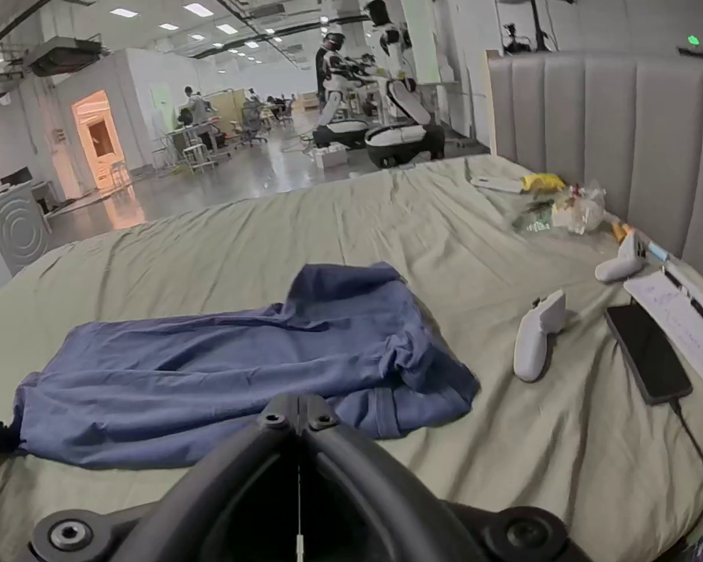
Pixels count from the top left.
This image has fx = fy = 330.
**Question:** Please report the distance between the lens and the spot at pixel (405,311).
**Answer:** 17.5 inches

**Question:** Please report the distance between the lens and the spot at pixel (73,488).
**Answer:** 9.2 inches

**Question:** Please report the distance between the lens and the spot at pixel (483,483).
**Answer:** 9.6 inches

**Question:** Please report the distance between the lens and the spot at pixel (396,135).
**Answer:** 104.7 inches

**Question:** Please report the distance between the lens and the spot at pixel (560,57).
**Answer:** 22.8 inches

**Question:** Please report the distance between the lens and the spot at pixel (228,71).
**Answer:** 240.9 inches

